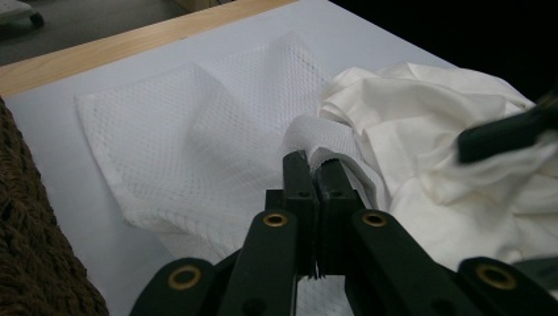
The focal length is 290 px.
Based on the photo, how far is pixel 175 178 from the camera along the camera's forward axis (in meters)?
0.242

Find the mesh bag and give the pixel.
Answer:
[198, 144]

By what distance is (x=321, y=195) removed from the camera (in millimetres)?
84

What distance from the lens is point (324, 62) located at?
370mm

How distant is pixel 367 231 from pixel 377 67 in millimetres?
352

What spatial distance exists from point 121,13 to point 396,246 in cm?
181.4

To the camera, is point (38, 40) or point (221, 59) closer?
point (221, 59)

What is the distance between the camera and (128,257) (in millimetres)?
200

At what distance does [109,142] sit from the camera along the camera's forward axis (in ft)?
0.851

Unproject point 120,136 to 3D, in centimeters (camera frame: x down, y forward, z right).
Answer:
(-2.0, 26.4, -14.8)

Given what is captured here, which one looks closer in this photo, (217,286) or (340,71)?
(217,286)

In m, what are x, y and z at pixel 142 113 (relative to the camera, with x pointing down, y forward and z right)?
(-0.044, 0.285, -0.136)

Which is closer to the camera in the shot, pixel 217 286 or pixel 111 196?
pixel 217 286

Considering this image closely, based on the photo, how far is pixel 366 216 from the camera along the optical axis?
73mm

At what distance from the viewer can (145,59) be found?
341 mm

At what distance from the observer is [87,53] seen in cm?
37.1

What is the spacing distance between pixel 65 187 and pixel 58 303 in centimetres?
12.0

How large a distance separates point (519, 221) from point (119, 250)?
257 millimetres
